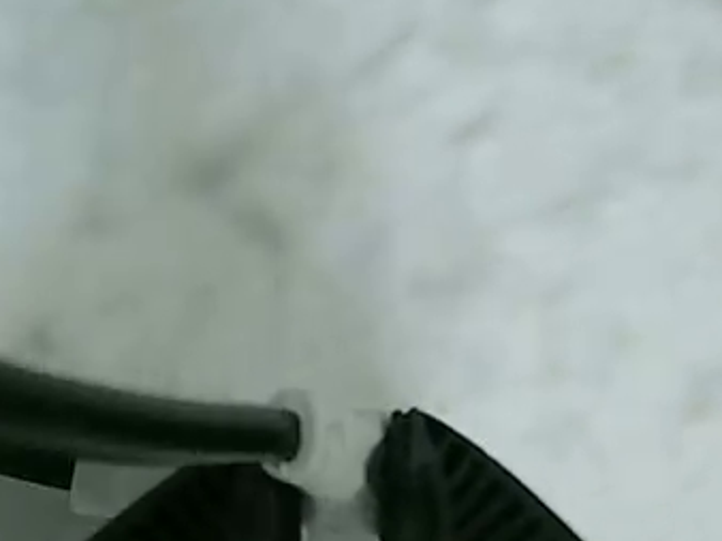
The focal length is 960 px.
### I want to know how far the surface at (588, 28) is from the camera.
A: 16.1 cm
B: 31.1 cm
C: 8.4 cm
A

### How much distance separates the camera from the surface at (528, 60)?
A: 15.9 cm
B: 10.0 cm
C: 25.4 cm
A

### Camera-to-surface at (22, 161) range?
A: 14.8 cm
B: 29.4 cm
A

### Less than 40 cm between the lens and the surface at (688, 219)?
A: Yes
B: No
A

### How far apart, point to point, are the surface at (688, 219) and the surface at (588, 28)?
A: 3.6 cm
B: 6.8 cm
A

### Guess how far the surface at (547, 306) is from the lens.
A: 15.0 cm
B: 8.2 cm
C: 4.5 cm
D: 2.5 cm
A

### How far does the surface at (605, 381) lie from the point of view of this shot?
A: 30.6 cm
B: 21.3 cm
C: 14.9 cm
C

### Camera-to-surface at (716, 447) range?
A: 44.8 cm
B: 14.8 cm
C: 78.1 cm
D: 25.7 cm
B

